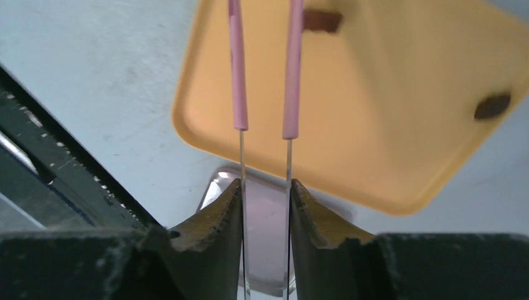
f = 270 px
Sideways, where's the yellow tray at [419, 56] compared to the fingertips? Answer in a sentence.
For the fingers to line up with the yellow tray at [419, 56], the hand should shift 14.2 centimeters to the right.
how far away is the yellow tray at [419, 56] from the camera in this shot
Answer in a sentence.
The yellow tray at [419, 56] is at a depth of 24.6 centimeters.
